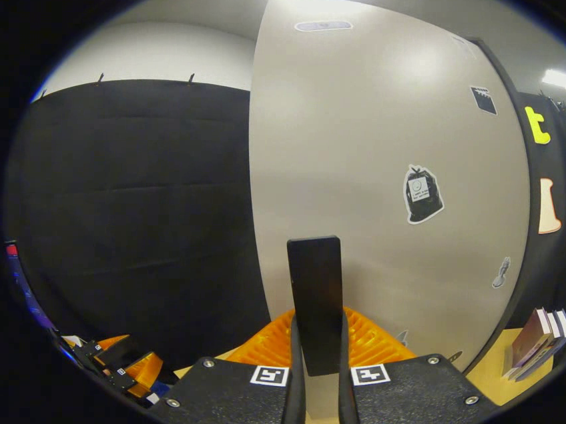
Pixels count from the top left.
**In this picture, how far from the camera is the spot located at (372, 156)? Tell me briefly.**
I'd estimate 138 mm.

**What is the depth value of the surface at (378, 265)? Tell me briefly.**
Somewhere near 139 mm.

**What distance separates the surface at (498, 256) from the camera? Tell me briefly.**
I'd estimate 94 mm.

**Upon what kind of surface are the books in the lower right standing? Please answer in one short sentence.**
The books are standing on a light yellowish, wood-coloured surface.

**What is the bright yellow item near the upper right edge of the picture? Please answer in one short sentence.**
It is a yellow shape resembling the lowercase letter "t".

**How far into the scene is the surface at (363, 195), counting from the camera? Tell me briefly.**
The camera is 142 mm from the surface at (363, 195).

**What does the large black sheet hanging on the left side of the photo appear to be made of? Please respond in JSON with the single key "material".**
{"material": "fabric"}

